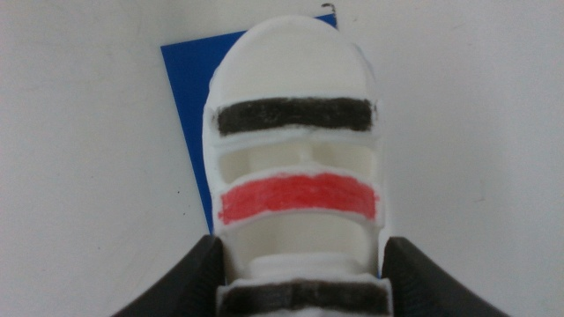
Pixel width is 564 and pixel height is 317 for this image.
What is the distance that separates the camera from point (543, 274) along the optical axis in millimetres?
283

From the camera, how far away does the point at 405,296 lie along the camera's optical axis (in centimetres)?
9.8

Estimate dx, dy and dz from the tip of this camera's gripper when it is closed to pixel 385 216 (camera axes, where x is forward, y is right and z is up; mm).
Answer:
(135, 59, -6)

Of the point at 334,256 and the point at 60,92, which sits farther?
the point at 60,92

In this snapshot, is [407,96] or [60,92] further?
[407,96]

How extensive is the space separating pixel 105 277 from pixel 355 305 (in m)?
0.193

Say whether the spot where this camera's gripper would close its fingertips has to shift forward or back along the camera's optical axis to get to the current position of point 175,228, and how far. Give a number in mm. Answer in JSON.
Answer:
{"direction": "forward", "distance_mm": 122}

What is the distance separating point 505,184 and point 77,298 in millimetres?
279

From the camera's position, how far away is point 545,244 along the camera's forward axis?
0.917 feet

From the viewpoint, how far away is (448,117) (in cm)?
24.6

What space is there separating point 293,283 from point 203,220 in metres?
0.157

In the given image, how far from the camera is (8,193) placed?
0.735 ft

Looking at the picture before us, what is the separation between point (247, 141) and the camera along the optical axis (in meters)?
0.107

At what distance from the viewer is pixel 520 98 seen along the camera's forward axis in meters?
0.246

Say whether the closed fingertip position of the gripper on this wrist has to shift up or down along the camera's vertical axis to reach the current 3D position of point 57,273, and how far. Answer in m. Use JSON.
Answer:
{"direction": "down", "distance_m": 0.036}

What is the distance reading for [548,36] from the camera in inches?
9.45

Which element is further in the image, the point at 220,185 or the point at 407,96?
the point at 407,96

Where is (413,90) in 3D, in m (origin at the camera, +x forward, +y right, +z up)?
(0.239, 0.079, 0.040)

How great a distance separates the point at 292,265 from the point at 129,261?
171mm

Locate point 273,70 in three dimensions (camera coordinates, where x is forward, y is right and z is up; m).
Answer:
(0.108, -0.002, 0.024)

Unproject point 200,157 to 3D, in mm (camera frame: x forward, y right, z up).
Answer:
(235, -48, 0)

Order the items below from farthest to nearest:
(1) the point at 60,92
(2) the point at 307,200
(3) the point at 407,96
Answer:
(3) the point at 407,96
(1) the point at 60,92
(2) the point at 307,200

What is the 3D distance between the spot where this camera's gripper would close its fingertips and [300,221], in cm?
2.2

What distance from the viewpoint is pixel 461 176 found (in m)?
0.260

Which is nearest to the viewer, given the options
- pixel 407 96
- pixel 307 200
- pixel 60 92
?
pixel 307 200

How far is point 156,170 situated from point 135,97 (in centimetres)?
4.3

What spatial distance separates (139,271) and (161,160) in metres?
0.070
